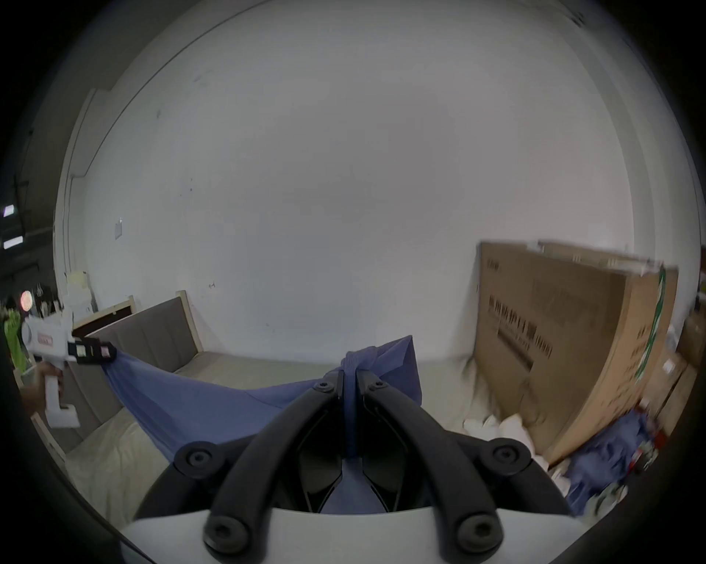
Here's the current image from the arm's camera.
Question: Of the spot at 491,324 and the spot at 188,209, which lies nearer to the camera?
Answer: the spot at 491,324

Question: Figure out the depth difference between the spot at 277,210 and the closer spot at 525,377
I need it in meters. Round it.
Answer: 0.41 m

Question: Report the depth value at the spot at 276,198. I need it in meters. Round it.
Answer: 0.79 m

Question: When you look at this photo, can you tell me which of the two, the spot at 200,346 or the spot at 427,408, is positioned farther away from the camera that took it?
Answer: the spot at 200,346

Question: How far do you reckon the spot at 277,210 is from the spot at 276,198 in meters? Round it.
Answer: 0.05 m

